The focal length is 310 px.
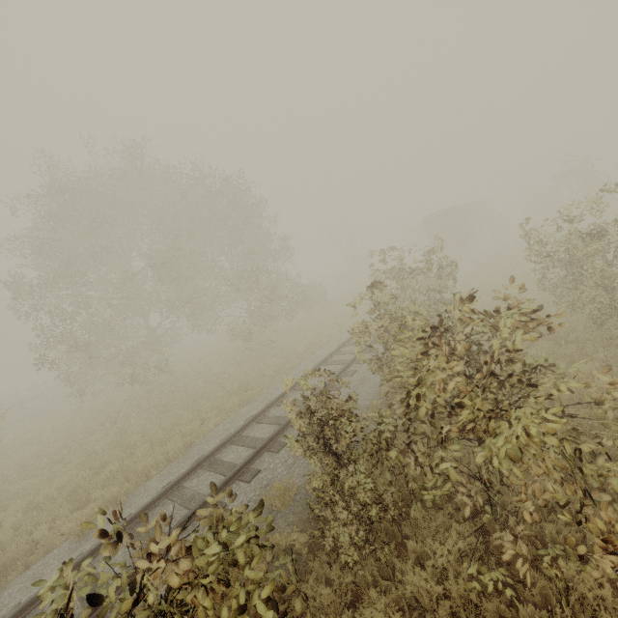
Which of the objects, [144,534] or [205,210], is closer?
[144,534]

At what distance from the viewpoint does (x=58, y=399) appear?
26.4 meters

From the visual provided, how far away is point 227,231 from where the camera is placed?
1850 centimetres

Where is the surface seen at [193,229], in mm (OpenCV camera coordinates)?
(-7218, -4983, 19328)

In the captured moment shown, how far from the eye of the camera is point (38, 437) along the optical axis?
1681 cm

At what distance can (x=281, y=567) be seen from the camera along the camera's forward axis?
532 centimetres

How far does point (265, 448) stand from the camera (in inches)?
323

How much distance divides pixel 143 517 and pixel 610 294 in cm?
1165

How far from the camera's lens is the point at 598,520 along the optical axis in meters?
3.58

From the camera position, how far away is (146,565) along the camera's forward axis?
264 centimetres

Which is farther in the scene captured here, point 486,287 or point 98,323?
point 486,287

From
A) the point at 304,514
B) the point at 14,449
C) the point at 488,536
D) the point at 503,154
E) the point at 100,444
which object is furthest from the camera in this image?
the point at 503,154

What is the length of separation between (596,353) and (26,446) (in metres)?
25.4

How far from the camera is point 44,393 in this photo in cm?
2898

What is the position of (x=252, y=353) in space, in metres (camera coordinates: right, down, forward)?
(-3.79, 3.02, 20.75)

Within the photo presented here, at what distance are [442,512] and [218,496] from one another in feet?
12.9

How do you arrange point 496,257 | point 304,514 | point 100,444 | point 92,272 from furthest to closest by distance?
point 496,257 > point 92,272 > point 100,444 > point 304,514

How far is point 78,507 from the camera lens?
365 inches

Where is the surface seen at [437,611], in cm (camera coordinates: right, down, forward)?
(172, 404, 412)

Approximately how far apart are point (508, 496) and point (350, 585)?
10.4 ft

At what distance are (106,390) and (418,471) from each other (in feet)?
81.8

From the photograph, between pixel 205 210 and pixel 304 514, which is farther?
pixel 205 210
